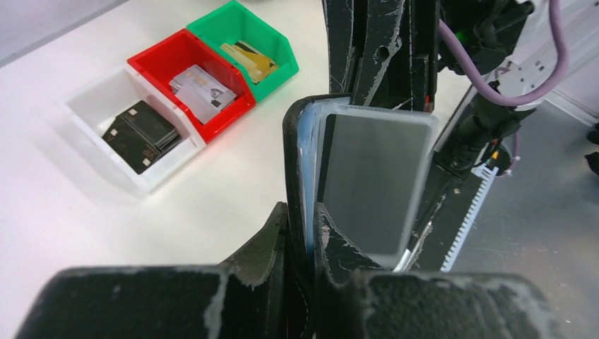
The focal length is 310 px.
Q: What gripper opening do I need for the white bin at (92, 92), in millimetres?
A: 118 mm
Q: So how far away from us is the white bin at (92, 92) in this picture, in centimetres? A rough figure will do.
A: 46 cm
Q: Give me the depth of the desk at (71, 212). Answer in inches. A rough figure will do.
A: 18 in
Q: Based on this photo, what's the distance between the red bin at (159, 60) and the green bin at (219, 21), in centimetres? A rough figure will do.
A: 14 cm
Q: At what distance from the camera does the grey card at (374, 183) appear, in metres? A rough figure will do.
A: 0.14 m
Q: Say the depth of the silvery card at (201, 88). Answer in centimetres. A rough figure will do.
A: 55 cm
